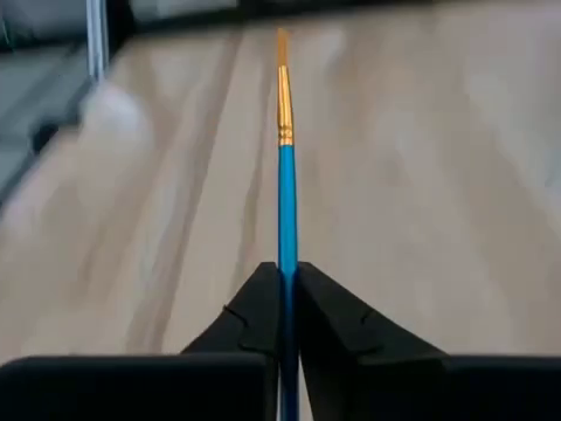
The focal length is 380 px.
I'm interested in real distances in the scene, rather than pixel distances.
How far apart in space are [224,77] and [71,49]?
32.2cm

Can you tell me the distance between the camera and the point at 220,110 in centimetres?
38.9

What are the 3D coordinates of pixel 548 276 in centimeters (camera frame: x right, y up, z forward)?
(14.9, -3.7, 22.3)

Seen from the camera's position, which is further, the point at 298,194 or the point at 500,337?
the point at 298,194

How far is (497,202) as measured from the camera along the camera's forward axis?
0.869 ft

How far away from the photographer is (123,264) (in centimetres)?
25.6

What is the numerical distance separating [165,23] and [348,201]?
456 millimetres

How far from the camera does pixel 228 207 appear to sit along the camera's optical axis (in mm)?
286

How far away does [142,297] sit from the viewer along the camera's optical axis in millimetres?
236

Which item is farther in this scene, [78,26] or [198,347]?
[78,26]

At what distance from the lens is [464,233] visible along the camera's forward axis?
24.9cm

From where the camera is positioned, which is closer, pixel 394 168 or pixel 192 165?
pixel 394 168

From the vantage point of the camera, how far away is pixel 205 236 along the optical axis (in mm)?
268

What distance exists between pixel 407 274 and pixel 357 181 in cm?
8.7

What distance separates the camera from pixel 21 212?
30.7 cm

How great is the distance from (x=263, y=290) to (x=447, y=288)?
172mm

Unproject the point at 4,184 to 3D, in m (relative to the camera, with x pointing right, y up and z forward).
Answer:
(-0.265, 0.025, 0.339)
